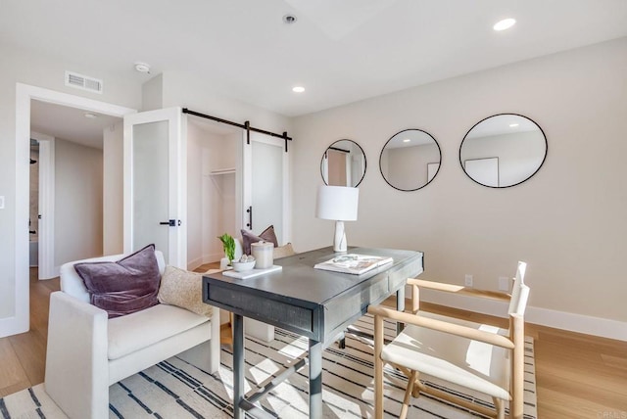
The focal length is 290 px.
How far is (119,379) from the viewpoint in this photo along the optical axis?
1496 mm

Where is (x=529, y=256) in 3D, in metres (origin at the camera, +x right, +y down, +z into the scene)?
(2.06, 0.45, 2.78)

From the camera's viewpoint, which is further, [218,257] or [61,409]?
[218,257]

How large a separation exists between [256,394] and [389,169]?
285 centimetres

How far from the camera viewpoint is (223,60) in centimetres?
278

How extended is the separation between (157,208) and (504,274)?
3.61m

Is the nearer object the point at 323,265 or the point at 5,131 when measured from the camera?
the point at 323,265

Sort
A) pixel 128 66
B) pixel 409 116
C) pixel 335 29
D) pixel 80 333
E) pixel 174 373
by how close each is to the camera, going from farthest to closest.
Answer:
pixel 409 116 > pixel 128 66 > pixel 335 29 > pixel 174 373 > pixel 80 333

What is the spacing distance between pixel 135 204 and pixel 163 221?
0.43m

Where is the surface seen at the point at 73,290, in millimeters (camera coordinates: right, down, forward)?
(-1416, 478, 1726)

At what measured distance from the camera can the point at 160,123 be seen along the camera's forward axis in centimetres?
305

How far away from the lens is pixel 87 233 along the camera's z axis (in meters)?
4.83

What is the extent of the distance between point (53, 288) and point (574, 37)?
617 centimetres

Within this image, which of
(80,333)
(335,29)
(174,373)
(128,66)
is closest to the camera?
(80,333)

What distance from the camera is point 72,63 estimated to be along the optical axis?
2816 mm

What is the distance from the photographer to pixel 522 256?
2801mm

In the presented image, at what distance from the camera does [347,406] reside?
1617 mm

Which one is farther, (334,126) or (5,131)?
(334,126)

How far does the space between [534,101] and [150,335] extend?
3593 mm

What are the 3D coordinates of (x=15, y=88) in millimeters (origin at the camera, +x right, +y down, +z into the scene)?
(-2597, -1053, 2541)

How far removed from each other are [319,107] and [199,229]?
2997mm

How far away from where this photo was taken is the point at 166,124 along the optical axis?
3018 mm

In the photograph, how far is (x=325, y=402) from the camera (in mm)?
1647
